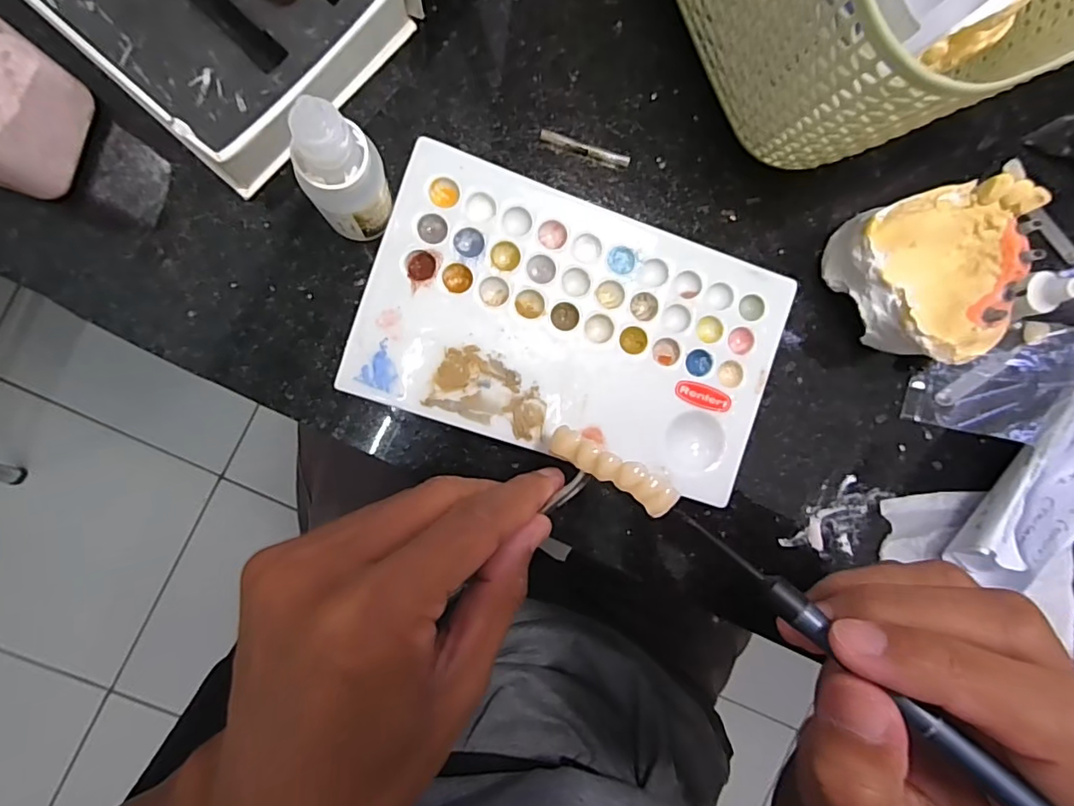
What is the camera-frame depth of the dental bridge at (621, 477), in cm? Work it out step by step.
Edge pixels: (553, 431), (673, 507)
Physical size parallel to the image plane ~ 4.6 cm
Size in the image = sqrt((673 - 553)**2 + (507 - 431)**2) = 142 px
Focal length ~ 540 px
Distance from the camera = focal length * physical size / size in the image = 540 * 4.6 / 142 = 17.5 cm
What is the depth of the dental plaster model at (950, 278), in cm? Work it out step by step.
Edge pixels: (821, 266), (1031, 266)
Physical size parallel to the image plane ~ 8.1 cm
Size in the image = 1031 - 821 = 210 px
Distance from the camera = focal length * physical size / size in the image = 540 * 8.1 / 210 = 20.8 cm
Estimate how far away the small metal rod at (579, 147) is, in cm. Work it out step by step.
Edge pixels: (539, 135), (629, 165)
Physical size parallel to the image plane ~ 3.7 cm
Size in the image = sqrt((629 - 539)**2 + (165 - 135)**2) = 95 px
Distance from the camera = focal length * physical size / size in the image = 540 * 3.7 / 95 = 21.0 cm
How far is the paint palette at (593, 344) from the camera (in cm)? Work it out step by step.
Edge pixels: (375, 262), (766, 388)
Physical size parallel to the image plane ~ 15.6 cm
Size in the image = sqrt((766 - 375)**2 + (388 - 262)**2) = 411 px
Distance from the camera = focal length * physical size / size in the image = 540 * 15.6 / 411 = 20.5 cm
